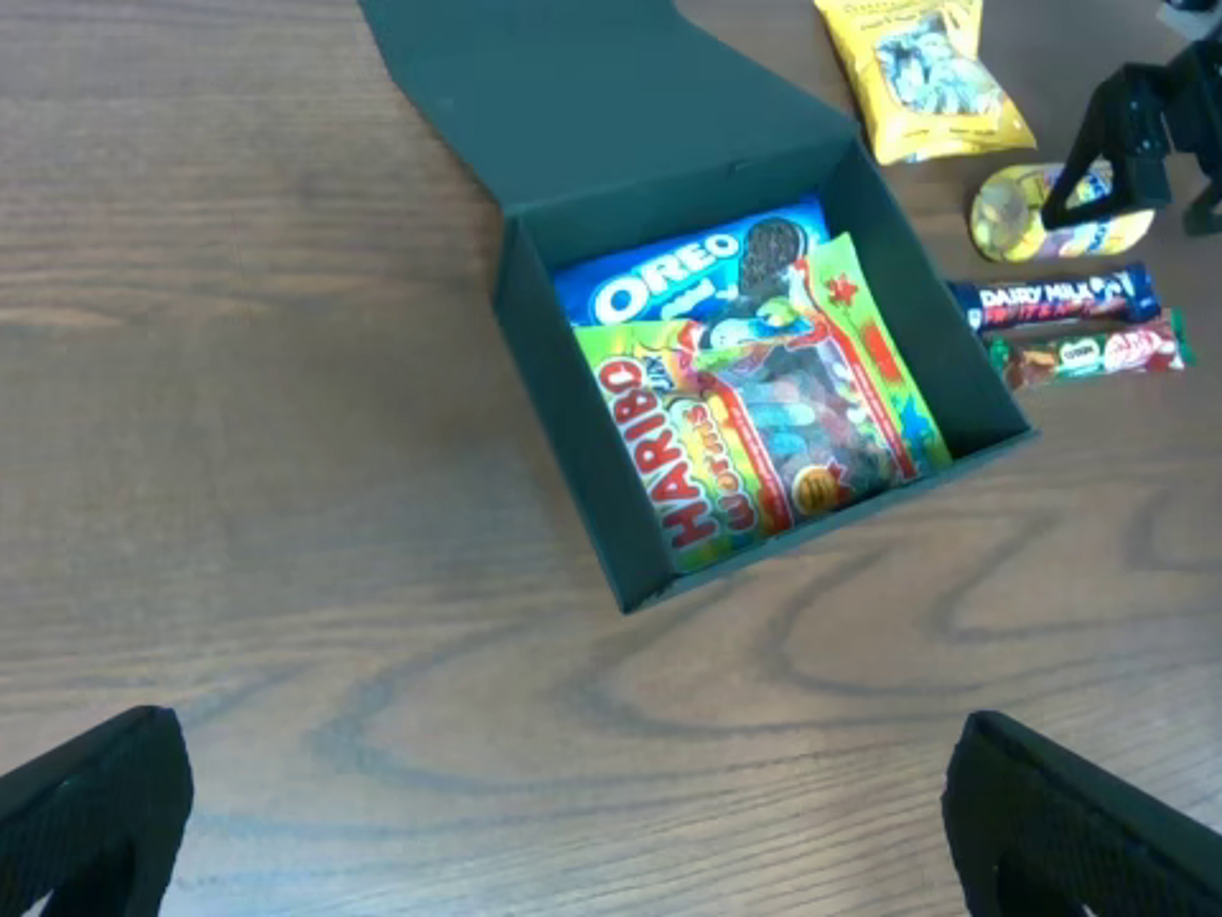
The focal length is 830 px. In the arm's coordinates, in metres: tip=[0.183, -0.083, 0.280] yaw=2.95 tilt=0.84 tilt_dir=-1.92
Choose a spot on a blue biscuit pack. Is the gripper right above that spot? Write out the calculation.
Blue biscuit pack: pixel (711, 276)
Spot straight below the gripper: (433, 771)
Error right in the image ≈ 0.126 m
Error up in the image ≈ 0.245 m
Image right, in the arm's axes = (cos(yaw), sin(yaw)) = (cos(2.95), sin(2.95)) = (-0.982, 0.190)
Image up, in the arm's axes = (-sin(yaw), cos(yaw)) = (-0.190, -0.982)
Move = error right × image right + error up × image up = 0.126 × (-0.982, 0.190) + 0.245 × (-0.190, -0.982) = (-0.170, -0.217) m
Goal = tip + move = (0.183, -0.083) + (-0.170, -0.217) = (0.013, -0.300) m
Length of the move = √((-0.170)² + (-0.217)²) = 0.276 m
Lined up (within 0.02 m)? 0.276 ≥ 0.02, so no
